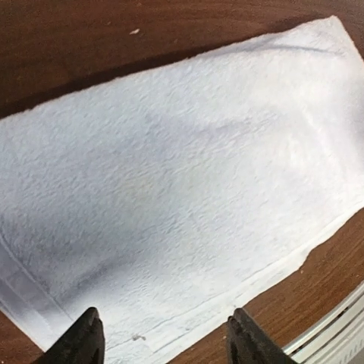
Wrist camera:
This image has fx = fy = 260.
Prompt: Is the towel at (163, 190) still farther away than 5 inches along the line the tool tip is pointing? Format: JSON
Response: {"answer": false}

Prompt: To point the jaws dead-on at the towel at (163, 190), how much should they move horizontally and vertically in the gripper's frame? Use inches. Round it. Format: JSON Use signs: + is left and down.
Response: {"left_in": 0, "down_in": -1}

